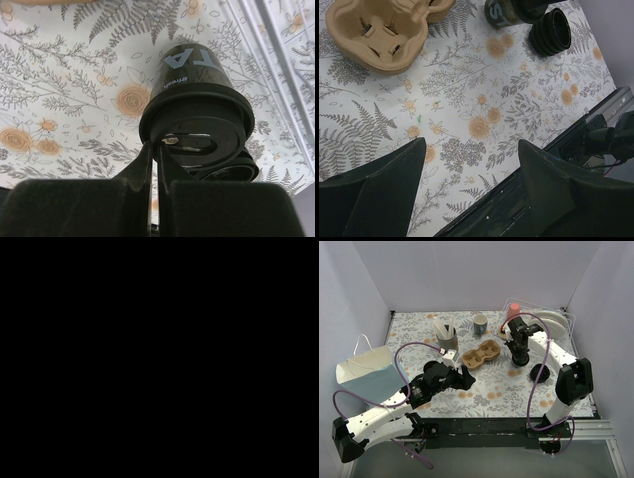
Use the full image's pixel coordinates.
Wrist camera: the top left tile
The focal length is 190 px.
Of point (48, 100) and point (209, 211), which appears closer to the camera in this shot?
point (209, 211)

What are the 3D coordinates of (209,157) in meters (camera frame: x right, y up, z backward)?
(0.041, -0.030, -0.155)

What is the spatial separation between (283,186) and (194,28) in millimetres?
337

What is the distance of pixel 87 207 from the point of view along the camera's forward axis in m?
0.031

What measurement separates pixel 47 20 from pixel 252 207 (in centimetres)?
23.0

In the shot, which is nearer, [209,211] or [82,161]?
[209,211]

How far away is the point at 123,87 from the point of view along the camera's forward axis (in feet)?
0.762

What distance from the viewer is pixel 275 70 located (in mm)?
234

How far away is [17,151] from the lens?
0.273 m

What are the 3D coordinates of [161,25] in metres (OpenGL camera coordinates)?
(0.004, 0.098, -0.198)

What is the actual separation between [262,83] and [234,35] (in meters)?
0.075

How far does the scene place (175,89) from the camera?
4.92 inches

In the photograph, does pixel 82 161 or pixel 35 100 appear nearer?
pixel 35 100

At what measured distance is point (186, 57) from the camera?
0.158 m

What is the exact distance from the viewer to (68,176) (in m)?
0.306

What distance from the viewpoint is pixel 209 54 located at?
0.170 meters

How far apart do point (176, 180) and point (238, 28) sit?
0.631 ft
